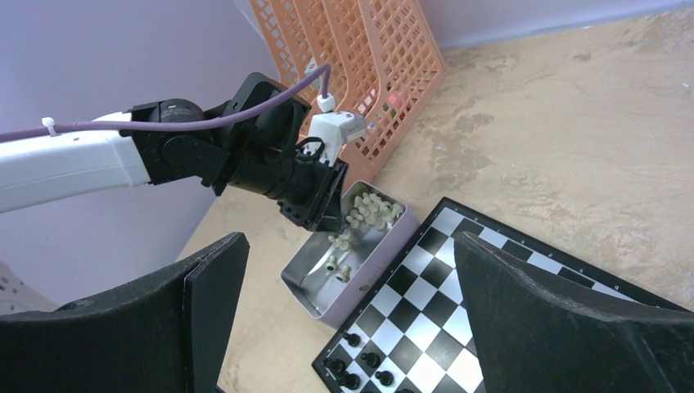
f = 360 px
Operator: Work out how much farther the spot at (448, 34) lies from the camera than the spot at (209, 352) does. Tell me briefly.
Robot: My estimate is 582mm.
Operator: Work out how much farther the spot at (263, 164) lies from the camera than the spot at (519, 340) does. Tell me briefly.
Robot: My estimate is 282mm.
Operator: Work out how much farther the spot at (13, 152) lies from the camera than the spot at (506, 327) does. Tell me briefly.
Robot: My estimate is 183mm.
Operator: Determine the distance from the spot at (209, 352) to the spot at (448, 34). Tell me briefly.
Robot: They're about 729mm apart.
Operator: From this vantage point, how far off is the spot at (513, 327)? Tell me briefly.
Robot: Its depth is about 95mm.
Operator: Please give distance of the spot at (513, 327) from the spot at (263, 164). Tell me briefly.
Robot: About 320mm.
